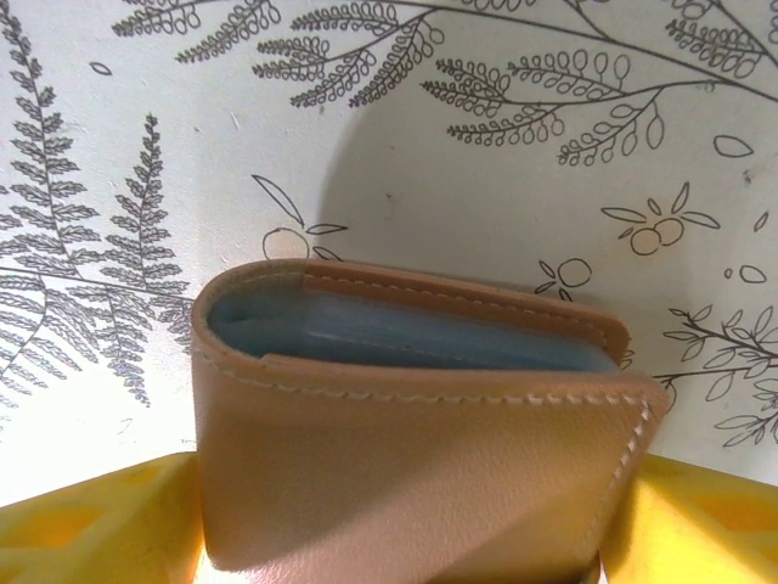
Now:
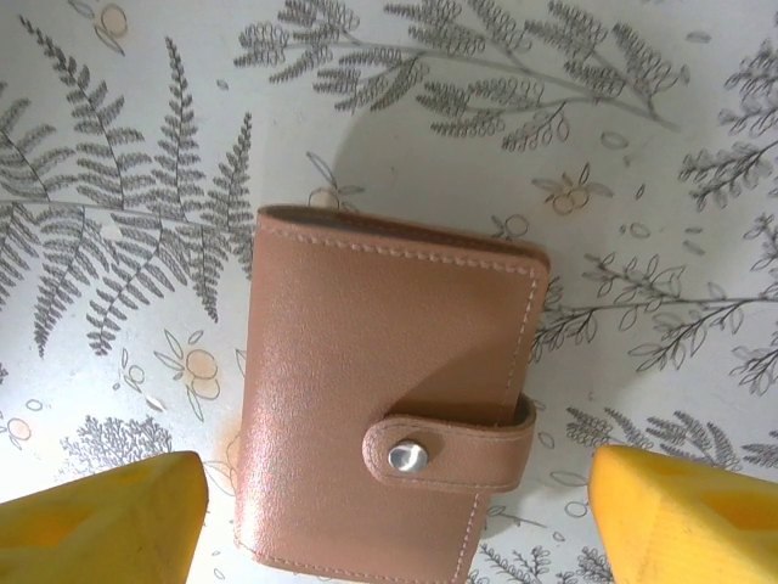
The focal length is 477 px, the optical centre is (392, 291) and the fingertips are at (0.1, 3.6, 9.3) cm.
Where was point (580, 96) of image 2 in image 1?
[687, 78]
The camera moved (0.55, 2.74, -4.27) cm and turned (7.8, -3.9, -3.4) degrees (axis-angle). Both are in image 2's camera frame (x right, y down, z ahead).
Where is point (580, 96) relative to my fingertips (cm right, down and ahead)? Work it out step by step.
Match in image 1: (687, 78)
Lens distortion: small
Corrected for the turn = (687, 78) rotated by (-7.8, 3.9, 3.4) degrees = (729, 162)
Shift in x = 729 - 580 = 149 px
Pixels from centre = 729 - 392 = 337 px
Depth = (focal length · move right - pixels from centre · move ahead) / shift = (477 · 0.55 - 337 · (-4.27)) / 149 = (262.35 - (-1438.99)) / 149 = 1701.34 / 149 = 11.4 cm
Right of the camera = (x - centre x) · depth / focal length = (580 - 392) · 11.4 / 477 = 4.5 cm
Down from the camera = (y - centre y) · depth / focal length = (96 - 291) · 11.4 / 477 = -4.7 cm
Offset = (right, down, depth) - fingertips = (4.5, -4.7, 11.4) - (0.1, 3.6, 9.3) = (4.4, -8.3, 2.1) cm
Is that point where the fingertips would close? no
